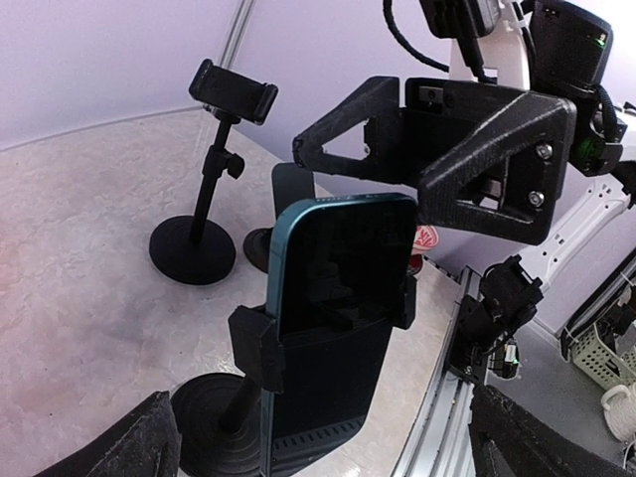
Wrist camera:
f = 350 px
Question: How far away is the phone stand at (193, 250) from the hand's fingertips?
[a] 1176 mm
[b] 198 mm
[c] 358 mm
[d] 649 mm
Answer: c

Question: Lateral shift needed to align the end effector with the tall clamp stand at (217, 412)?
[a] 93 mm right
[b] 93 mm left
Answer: b

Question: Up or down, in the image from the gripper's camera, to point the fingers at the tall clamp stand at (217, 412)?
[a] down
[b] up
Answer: a

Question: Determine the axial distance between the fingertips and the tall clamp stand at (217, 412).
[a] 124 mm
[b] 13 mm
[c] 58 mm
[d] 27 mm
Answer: a

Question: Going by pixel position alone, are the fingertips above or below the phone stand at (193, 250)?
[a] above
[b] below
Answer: b

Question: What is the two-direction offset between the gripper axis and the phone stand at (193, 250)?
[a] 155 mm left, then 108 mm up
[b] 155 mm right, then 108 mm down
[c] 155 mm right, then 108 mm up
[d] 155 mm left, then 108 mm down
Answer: d

